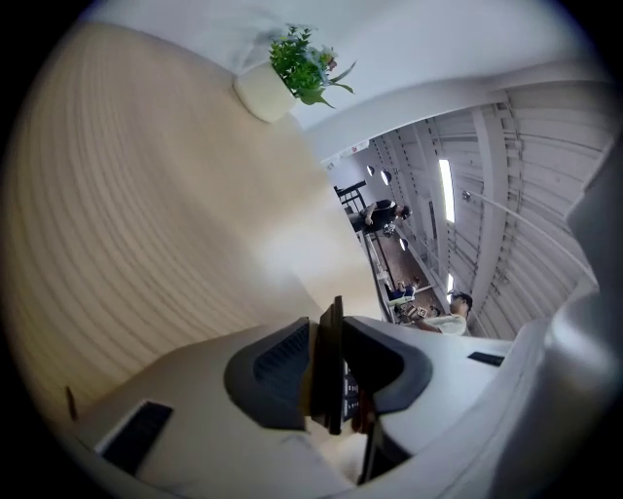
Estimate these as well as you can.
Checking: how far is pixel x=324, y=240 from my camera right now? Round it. About 32 cm
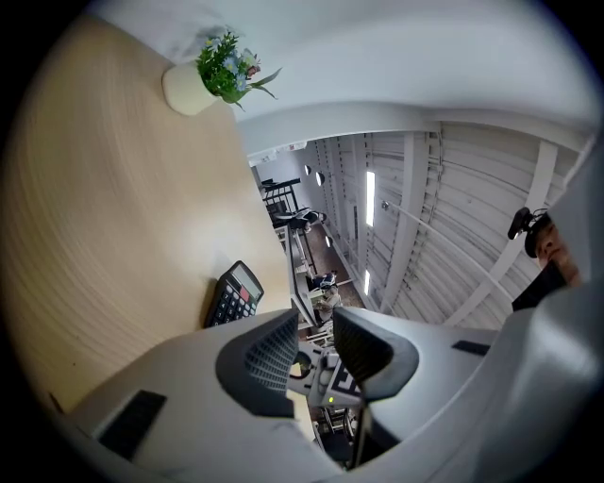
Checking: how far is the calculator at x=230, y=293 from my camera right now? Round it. About 23 cm
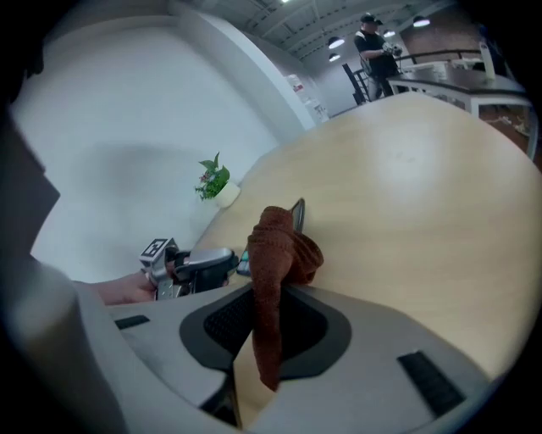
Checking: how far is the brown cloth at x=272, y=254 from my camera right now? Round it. About 10 cm
